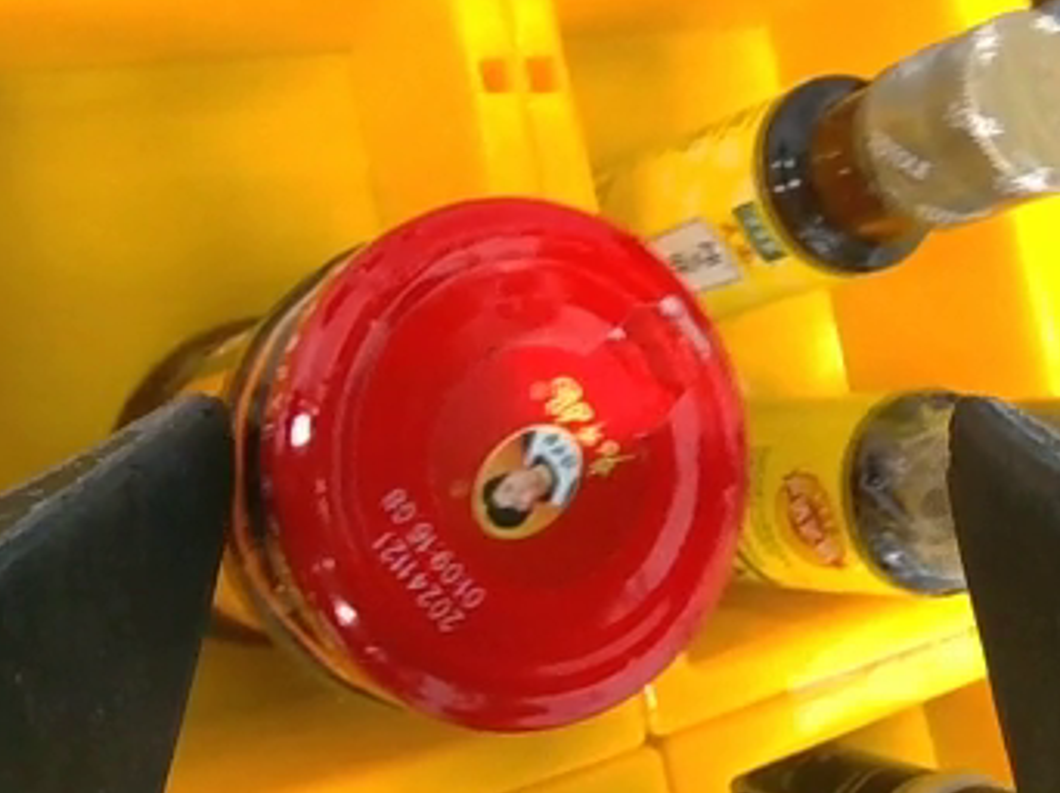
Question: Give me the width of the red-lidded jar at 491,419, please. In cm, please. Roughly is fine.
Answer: Somewhere near 6 cm.

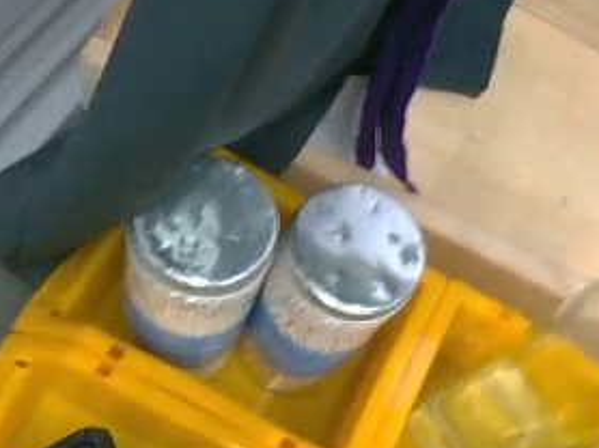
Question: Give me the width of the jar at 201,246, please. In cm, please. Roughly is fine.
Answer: Somewhere near 6 cm.

